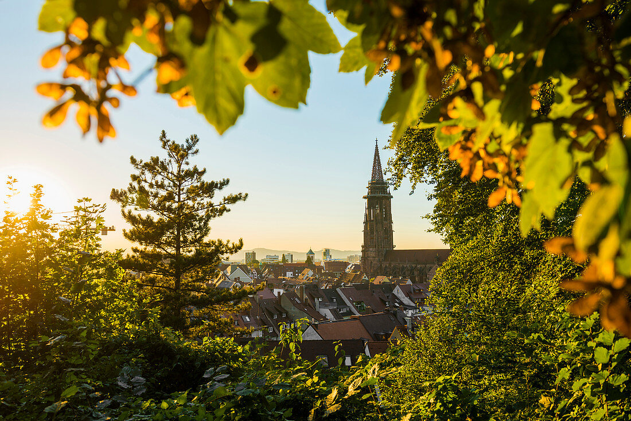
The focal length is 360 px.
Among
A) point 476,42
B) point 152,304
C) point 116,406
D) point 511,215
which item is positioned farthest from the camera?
point 152,304

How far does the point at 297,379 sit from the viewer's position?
3.59 metres

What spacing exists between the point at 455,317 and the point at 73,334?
10360 mm

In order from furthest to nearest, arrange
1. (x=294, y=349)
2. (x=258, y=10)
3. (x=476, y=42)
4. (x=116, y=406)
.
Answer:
(x=294, y=349) > (x=116, y=406) > (x=476, y=42) > (x=258, y=10)

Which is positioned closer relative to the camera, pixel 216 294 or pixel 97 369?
pixel 97 369

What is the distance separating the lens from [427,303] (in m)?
13.2

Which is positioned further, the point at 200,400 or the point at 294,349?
the point at 294,349

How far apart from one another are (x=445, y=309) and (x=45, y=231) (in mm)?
10894

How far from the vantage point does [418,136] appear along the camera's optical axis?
1144 cm

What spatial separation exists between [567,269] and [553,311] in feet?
4.81

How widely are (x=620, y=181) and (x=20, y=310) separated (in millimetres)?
6521

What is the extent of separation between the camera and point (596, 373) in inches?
115

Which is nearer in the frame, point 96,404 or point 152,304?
point 96,404

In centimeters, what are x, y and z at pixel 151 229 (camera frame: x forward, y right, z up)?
(2050, -938, -110)

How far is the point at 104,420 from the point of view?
2.37m

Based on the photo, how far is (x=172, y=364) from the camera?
4859mm

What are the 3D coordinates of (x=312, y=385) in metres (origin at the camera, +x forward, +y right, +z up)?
(3.52, -0.03, -1.72)

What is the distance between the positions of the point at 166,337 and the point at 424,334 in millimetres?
10082

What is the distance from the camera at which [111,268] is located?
657 centimetres

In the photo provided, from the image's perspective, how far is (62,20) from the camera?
713mm

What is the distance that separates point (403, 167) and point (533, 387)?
7.41 m

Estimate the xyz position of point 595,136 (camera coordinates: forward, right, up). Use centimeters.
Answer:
(109, 85, 22)

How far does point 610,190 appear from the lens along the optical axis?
1.86ft
